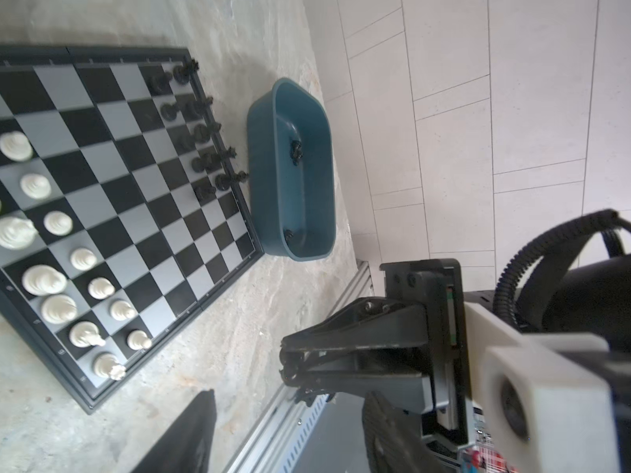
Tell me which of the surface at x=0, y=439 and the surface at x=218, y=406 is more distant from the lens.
The surface at x=218, y=406

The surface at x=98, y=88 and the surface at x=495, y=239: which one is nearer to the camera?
The surface at x=98, y=88

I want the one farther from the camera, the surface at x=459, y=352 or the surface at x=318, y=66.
The surface at x=318, y=66

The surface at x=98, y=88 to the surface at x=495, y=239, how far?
74 cm

